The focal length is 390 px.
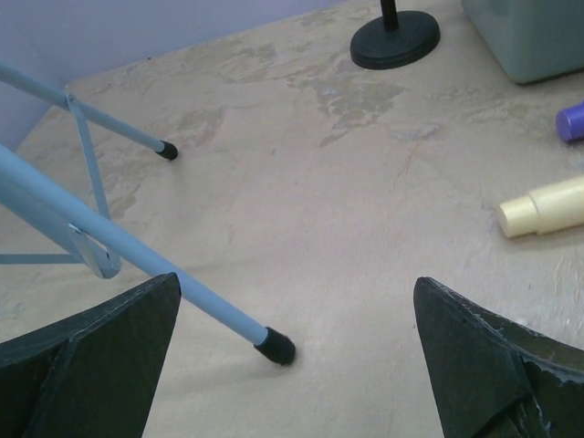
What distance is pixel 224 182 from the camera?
42.8cm

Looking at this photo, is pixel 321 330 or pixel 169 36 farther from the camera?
pixel 169 36

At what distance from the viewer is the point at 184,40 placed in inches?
27.66

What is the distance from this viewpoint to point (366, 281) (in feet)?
0.97

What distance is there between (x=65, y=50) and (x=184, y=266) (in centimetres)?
60.9

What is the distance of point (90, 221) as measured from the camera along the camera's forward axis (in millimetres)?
220

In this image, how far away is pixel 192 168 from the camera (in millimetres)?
466

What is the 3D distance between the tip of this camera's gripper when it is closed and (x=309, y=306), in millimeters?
157

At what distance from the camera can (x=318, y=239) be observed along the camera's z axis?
33.6 cm

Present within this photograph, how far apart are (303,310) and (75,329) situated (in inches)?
8.62

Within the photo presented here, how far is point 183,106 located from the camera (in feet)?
1.86

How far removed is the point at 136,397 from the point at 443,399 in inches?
3.53

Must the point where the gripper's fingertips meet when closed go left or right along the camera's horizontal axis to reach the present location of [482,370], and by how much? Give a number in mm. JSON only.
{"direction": "right", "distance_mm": 42}

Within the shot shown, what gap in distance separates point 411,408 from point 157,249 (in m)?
0.28

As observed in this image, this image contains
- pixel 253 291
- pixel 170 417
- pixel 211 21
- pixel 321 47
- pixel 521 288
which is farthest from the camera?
pixel 211 21

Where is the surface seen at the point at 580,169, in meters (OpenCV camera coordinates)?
(0.222, -0.038, 0.287)

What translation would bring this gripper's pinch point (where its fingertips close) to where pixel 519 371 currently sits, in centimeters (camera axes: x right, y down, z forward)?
(4.2, 0.4, -7.7)

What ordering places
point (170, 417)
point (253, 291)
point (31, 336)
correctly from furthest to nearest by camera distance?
point (253, 291) → point (170, 417) → point (31, 336)

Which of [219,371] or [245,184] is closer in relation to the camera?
[219,371]

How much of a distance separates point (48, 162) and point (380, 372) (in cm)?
57.4

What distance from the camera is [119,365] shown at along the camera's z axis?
4.11 inches

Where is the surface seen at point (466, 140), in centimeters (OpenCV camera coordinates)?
(15.8, -7.0, 34.5)

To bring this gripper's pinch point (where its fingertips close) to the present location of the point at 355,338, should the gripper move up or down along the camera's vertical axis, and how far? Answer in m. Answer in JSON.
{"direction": "down", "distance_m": 0.058}

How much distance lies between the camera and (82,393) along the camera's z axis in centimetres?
8.9

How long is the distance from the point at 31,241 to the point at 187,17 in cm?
43.3

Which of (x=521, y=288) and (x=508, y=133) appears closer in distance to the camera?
(x=521, y=288)

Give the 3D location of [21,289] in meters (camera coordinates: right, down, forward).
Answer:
(-0.289, 0.076, 0.435)
